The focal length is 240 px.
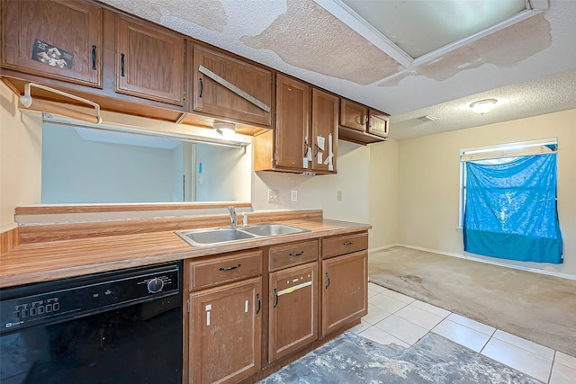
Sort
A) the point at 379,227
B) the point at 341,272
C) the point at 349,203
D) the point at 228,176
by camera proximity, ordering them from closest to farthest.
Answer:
1. the point at 341,272
2. the point at 228,176
3. the point at 349,203
4. the point at 379,227

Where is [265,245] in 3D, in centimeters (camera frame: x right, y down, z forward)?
(-14, 34, 154)

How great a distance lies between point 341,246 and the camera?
2000mm

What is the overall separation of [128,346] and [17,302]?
0.46 m

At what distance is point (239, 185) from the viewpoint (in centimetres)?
232

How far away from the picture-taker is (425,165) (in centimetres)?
499

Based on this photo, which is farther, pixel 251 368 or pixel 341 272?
pixel 341 272

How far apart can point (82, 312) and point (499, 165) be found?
5.32 metres

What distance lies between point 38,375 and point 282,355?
4.04ft

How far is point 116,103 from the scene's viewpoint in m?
1.47

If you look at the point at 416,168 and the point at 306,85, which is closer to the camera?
the point at 306,85

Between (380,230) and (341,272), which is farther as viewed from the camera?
(380,230)

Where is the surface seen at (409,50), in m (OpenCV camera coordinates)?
(0.84, -0.97, 1.67)

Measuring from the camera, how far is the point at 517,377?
64.1 inches

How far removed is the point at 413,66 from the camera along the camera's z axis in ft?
6.00

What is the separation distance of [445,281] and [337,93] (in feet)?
9.59

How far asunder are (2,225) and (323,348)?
211 centimetres

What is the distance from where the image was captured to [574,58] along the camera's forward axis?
5.68ft

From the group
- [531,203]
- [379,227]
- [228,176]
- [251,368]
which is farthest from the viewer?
[379,227]

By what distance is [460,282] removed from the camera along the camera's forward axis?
329 cm

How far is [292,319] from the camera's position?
1.71m

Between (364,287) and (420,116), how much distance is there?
2829 millimetres

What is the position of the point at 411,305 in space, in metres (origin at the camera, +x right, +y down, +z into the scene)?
(1.35, 1.23, 2.65)
